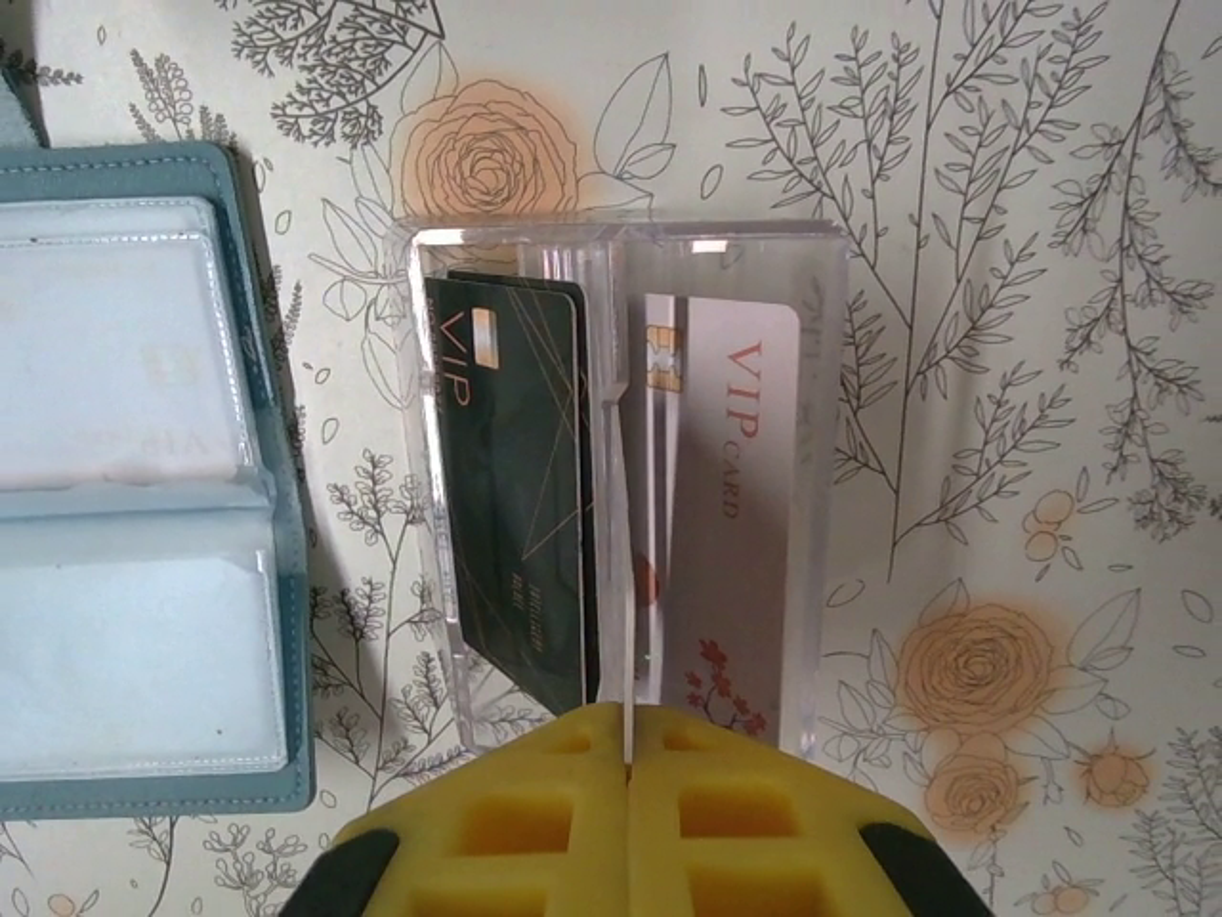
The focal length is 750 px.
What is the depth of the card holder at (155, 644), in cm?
18.0
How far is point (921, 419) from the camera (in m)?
0.175
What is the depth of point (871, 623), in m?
0.193
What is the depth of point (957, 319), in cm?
16.8
